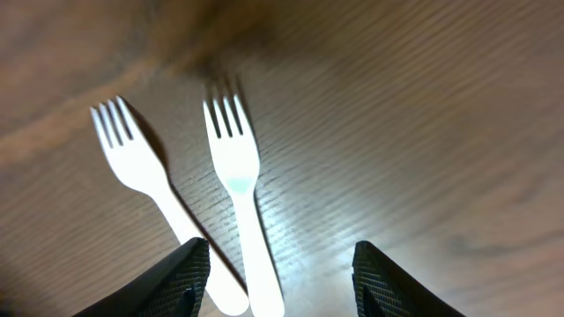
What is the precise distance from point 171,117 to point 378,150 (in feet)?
0.39

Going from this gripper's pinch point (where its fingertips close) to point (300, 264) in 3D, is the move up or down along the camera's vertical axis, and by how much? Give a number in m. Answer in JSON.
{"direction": "down", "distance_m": 0.038}

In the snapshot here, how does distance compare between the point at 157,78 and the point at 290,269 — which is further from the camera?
the point at 290,269

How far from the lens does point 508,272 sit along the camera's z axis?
20.5 centimetres

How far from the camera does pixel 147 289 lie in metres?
0.07

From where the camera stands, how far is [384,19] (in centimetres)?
14.4

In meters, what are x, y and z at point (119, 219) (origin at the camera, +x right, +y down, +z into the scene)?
(-0.099, 0.039, 0.176)

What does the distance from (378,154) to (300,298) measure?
0.12 metres

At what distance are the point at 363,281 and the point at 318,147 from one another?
0.298ft

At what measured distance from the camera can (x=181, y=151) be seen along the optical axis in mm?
163

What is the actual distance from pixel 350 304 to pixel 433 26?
18.8 centimetres

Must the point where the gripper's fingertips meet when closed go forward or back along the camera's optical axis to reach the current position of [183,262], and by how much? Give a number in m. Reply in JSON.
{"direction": "back", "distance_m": 0.017}

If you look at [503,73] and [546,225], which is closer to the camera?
[503,73]

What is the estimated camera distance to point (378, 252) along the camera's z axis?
0.275 ft

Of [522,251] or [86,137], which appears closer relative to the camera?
[86,137]

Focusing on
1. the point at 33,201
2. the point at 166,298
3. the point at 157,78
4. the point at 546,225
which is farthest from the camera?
the point at 546,225

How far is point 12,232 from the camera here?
176 mm

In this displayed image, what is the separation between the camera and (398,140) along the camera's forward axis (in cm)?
16.7

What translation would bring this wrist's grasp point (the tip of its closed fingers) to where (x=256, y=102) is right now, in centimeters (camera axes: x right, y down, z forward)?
(-1.3, -6.5, 6.1)

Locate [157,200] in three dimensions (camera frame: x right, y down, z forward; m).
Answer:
(-0.074, 0.026, 0.172)

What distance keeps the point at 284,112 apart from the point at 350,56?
45 millimetres

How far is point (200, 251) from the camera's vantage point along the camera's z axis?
9.1 cm

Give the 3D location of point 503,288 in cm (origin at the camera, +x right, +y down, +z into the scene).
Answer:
(16.6, 9.7, 21.0)

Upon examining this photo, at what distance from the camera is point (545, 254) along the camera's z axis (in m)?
0.20

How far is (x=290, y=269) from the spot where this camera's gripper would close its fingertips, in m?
0.11

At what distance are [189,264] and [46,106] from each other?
135 mm

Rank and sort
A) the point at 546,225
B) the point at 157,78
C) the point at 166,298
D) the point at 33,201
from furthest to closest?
the point at 546,225, the point at 33,201, the point at 157,78, the point at 166,298
